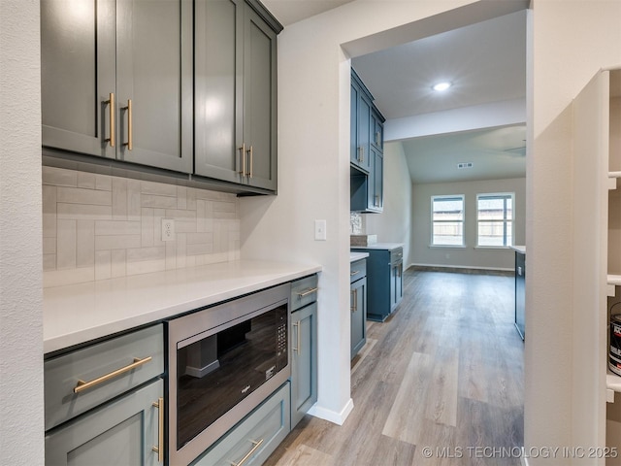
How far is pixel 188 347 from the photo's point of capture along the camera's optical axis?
1002mm

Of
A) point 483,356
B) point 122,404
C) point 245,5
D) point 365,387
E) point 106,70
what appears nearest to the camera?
point 122,404

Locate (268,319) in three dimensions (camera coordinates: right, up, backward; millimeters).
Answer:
(-202, -416, -1404)

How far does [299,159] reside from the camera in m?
1.88

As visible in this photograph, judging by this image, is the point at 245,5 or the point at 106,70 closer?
the point at 106,70

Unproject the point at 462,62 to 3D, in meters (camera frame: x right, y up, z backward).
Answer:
(1.35, 1.51, -2.61)

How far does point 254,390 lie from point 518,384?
2078 millimetres

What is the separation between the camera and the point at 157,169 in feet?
4.13

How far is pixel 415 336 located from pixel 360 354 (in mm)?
816

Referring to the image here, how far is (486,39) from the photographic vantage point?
7.41 ft

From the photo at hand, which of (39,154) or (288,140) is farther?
(288,140)

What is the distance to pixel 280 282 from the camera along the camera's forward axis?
1.42 metres

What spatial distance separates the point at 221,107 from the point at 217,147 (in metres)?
0.21

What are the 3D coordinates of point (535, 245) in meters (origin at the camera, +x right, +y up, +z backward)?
(0.99, -0.05, -1.30)

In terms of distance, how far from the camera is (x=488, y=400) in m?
2.02

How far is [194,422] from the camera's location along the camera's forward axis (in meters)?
1.02

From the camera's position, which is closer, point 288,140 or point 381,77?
point 288,140

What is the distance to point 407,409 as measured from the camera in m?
1.91

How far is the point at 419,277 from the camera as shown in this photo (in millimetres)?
7137

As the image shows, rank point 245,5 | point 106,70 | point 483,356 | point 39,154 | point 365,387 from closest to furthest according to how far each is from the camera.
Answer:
point 39,154
point 106,70
point 245,5
point 365,387
point 483,356

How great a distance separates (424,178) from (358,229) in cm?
502

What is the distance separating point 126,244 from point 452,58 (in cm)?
287

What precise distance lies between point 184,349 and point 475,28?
2.73 m
